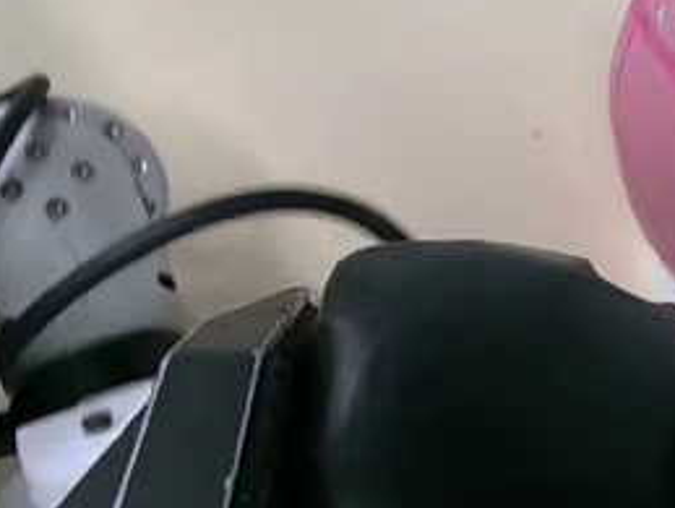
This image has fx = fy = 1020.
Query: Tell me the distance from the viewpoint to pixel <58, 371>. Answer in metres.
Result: 0.240
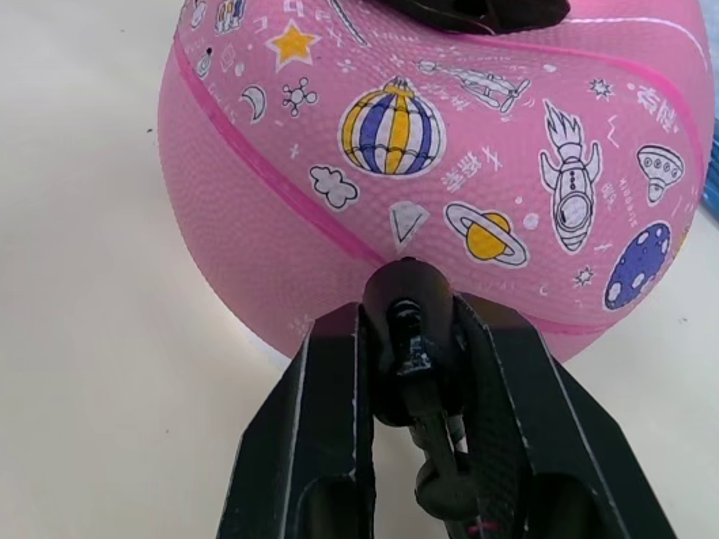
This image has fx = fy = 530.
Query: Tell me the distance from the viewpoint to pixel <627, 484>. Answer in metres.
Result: 0.061
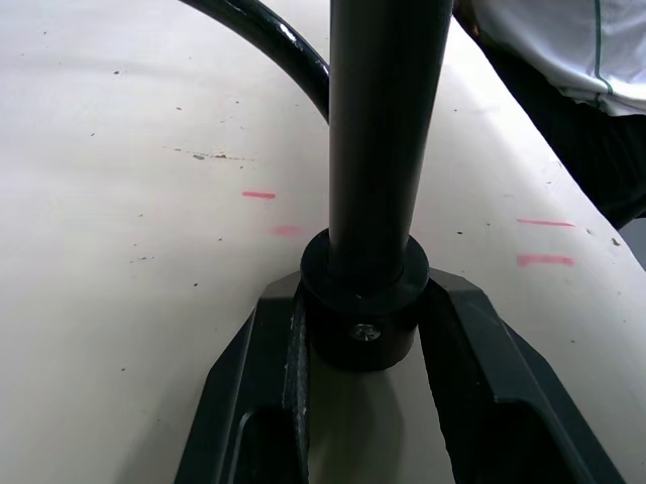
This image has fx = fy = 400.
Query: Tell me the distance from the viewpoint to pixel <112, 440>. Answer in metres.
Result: 0.083
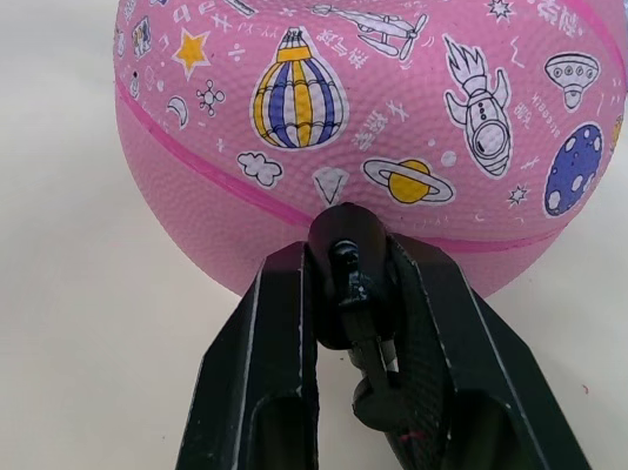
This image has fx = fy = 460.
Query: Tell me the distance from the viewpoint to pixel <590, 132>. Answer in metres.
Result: 0.110
